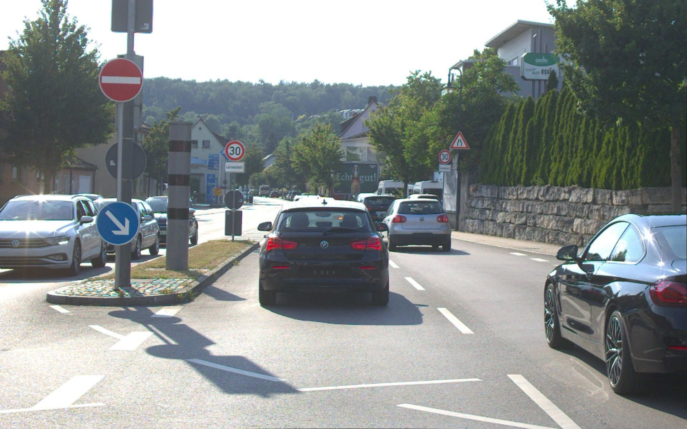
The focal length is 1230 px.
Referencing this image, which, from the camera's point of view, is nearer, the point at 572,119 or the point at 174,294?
the point at 174,294

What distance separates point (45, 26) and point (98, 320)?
48.0 meters

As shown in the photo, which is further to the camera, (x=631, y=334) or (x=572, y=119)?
(x=572, y=119)

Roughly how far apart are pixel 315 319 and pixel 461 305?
2739mm

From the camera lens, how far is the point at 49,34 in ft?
191

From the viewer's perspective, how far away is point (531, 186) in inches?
1729

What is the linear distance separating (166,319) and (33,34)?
5075 cm

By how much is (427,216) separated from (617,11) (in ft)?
23.9

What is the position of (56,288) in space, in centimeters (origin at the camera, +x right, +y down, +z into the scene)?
(-436, 119, 1877)

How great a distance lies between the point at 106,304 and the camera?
16.2 m

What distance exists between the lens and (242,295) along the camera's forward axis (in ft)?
59.5

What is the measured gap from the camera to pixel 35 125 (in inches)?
2275

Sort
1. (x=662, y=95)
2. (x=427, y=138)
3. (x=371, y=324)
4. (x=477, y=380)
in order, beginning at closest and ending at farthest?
(x=477, y=380) < (x=371, y=324) < (x=662, y=95) < (x=427, y=138)

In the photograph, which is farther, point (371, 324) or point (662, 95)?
point (662, 95)

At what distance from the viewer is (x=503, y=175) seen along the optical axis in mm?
49027

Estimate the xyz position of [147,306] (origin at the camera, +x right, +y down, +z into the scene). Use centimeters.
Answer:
(-260, 129, 1650)

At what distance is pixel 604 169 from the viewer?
37.0 m

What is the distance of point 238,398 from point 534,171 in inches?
1431

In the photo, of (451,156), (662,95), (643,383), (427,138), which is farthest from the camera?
(427,138)

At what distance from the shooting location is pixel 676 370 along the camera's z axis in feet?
26.9

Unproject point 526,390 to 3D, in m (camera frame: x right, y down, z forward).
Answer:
(1.46, 1.41, 9.64)

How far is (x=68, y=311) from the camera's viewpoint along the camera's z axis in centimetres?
1542

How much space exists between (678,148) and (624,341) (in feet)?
81.3
